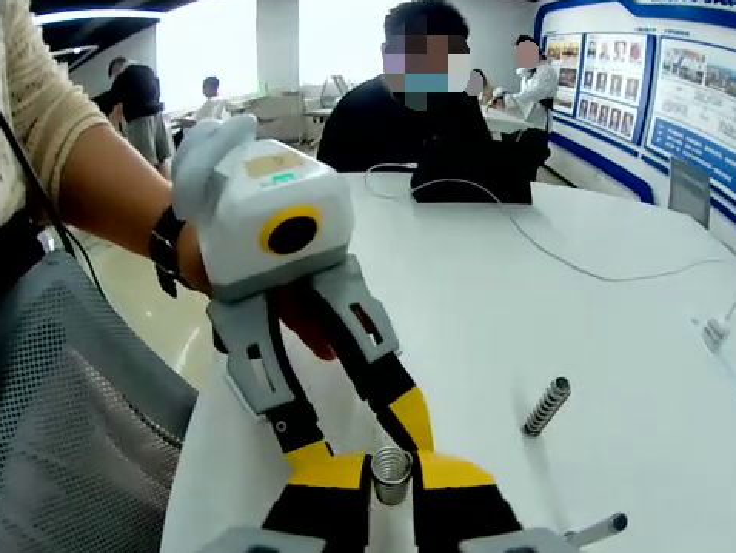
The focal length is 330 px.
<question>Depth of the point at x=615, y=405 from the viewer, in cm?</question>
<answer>20.2 centimetres</answer>
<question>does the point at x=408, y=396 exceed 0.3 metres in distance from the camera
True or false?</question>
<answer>False</answer>
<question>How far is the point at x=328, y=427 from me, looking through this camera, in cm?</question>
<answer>21.1 centimetres</answer>
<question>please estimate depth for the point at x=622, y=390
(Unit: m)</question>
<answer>0.213 metres</answer>
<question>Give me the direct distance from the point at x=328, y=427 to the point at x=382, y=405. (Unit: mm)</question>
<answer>80 millimetres</answer>
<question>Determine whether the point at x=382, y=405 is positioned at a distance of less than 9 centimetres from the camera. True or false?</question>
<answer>False</answer>
